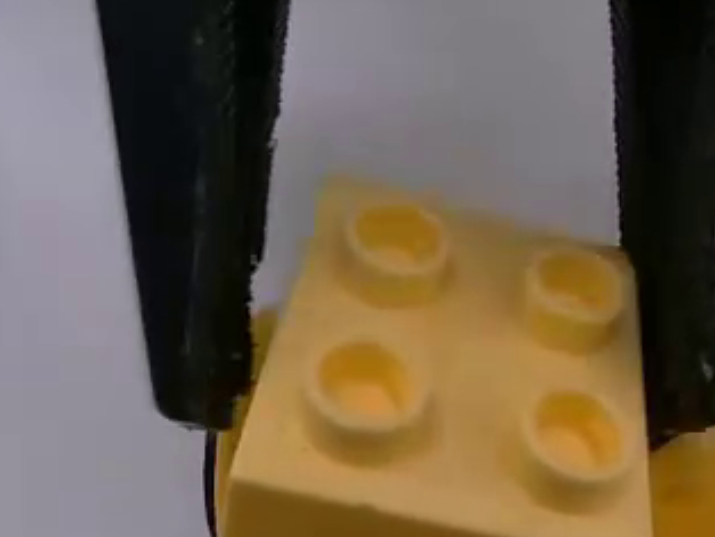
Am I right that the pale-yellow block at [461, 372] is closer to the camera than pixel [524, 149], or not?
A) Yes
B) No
A)
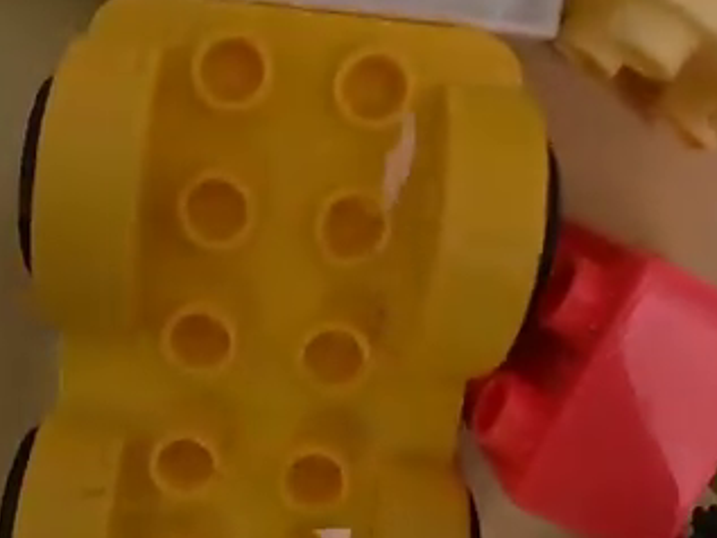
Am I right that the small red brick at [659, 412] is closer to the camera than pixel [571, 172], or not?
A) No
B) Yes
B)
